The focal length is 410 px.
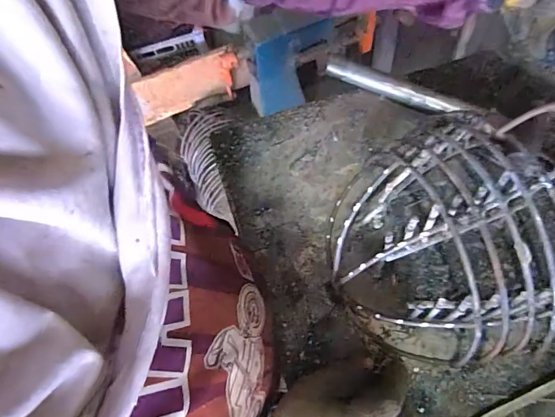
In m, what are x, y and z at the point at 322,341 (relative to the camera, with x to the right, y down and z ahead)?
(0.044, 0.127, 0.382)

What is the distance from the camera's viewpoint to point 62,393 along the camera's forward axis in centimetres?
18.2

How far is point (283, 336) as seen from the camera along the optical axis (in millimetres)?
386

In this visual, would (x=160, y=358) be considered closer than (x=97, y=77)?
No

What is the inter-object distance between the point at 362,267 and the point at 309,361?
4.17 inches

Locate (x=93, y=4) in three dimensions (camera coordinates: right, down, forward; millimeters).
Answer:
(-75, -85, 194)

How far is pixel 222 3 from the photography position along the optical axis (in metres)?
0.29

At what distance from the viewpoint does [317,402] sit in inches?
12.50

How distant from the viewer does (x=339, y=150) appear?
450 millimetres

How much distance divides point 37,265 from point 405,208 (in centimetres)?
32.9

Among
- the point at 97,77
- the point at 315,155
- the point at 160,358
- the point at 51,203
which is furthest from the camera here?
the point at 315,155

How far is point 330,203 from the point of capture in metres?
0.43

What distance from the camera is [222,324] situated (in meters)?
0.29

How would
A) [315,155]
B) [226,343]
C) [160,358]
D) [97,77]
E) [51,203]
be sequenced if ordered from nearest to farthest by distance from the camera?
[51,203] < [97,77] < [160,358] < [226,343] < [315,155]

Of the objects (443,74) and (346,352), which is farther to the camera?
(443,74)

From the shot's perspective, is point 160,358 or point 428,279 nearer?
point 160,358

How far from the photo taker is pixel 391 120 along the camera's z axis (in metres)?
0.45

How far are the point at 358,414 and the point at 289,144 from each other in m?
0.28

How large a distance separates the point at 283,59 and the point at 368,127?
2.901 ft

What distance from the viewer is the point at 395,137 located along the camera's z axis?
1.461 feet

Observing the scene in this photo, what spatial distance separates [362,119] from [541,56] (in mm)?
238

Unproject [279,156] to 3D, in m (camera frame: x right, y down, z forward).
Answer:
(0.005, -0.055, 0.453)

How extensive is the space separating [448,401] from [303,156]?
0.932 feet
